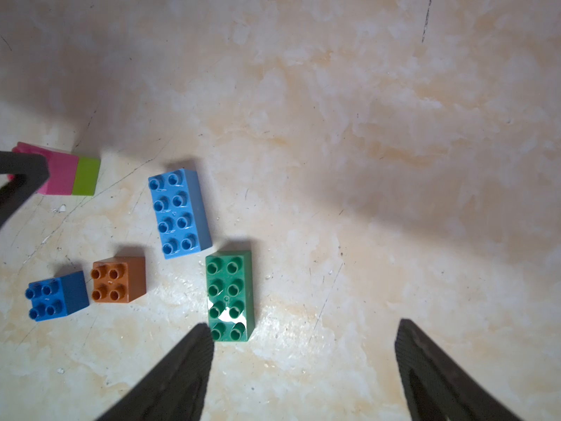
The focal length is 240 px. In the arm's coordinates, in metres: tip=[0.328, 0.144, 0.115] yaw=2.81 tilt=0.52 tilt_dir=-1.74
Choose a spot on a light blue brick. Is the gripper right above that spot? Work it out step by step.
Light blue brick: pixel (173, 187)
Going straight down, the gripper lands at: (312, 277)
Offset right in the image ≈ -0.112 m
Offset up in the image ≈ 0.069 m
Image right, in the arm's axes = (cos(yaw), sin(yaw)) = (cos(2.81), sin(2.81)) = (-0.946, 0.326)
Image up, in the arm's axes = (-sin(yaw), cos(yaw)) = (-0.326, -0.946)
Move = offset right · image right + offset up · image up = -0.112 · (-0.946, 0.326) + 0.069 · (-0.326, -0.946) = (0.083, -0.102) m
Goal = tip + move = (0.328, 0.144) + (0.083, -0.102) = (0.411, 0.042) m
Length of the move = √(0.083² + (-0.102)²) = 0.132 m
Lined up (within 0.02 m)? 0.132 ≥ 0.02, so no
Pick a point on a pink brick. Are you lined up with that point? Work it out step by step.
Pink brick: pixel (63, 161)
Going straight down, the gripper lands at: (312, 277)
Offset right in the image ≈ -0.196 m
Offset up in the image ≈ 0.087 m
Image right, in the arm's axes = (cos(yaw), sin(yaw)) = (cos(2.81), sin(2.81)) = (-0.946, 0.326)
Image up, in the arm's axes = (-sin(yaw), cos(yaw)) = (-0.326, -0.946)
Move = offset right · image right + offset up · image up = -0.196 · (-0.946, 0.326) + 0.087 · (-0.326, -0.946) = (0.157, -0.146) m
Goal = tip + move = (0.328, 0.144) + (0.157, -0.146) = (0.485, -0.002) m
Length of the move = √(0.157² + (-0.146)²) = 0.214 m
Lined up (within 0.02 m)? 0.214 ≥ 0.02, so no
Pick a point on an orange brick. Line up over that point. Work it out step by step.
Orange brick: pixel (117, 274)
Going straight down, the gripper lands at: (312, 277)
Offset right in the image ≈ -0.161 m
Offset up in the image ≈ 0.002 m
Image right, in the arm's axes = (cos(yaw), sin(yaw)) = (cos(2.81), sin(2.81)) = (-0.946, 0.326)
Image up, in the arm's axes = (-sin(yaw), cos(yaw)) = (-0.326, -0.946)
Move = offset right · image right + offset up · image up = -0.161 · (-0.946, 0.326) + 0.002 · (-0.326, -0.946) = (0.152, -0.054) m
Goal = tip + move = (0.328, 0.144) + (0.152, -0.054) = (0.480, 0.090) m
Length of the move = √(0.152² + (-0.054)²) = 0.161 m
Lined up before moving (within 0.02 m)? 0.161 ≥ 0.02, so no
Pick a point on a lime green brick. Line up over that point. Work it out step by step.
Lime green brick: pixel (89, 164)
Going straight down, the gripper lands at: (312, 277)
Offset right in the image ≈ -0.196 m
Offset up in the image ≈ 0.089 m
Image right, in the arm's axes = (cos(yaw), sin(yaw)) = (cos(2.81), sin(2.81)) = (-0.946, 0.326)
Image up, in the arm's axes = (-sin(yaw), cos(yaw)) = (-0.326, -0.946)
Move = offset right · image right + offset up · image up = -0.196 · (-0.946, 0.326) + 0.089 · (-0.326, -0.946) = (0.156, -0.148) m
Goal = tip + move = (0.328, 0.144) + (0.156, -0.148) = (0.484, -0.004) m
Length of the move = √(0.156² + (-0.148)²) = 0.215 m
Lined up before moving (within 0.02 m)? 0.215 ≥ 0.02, so no
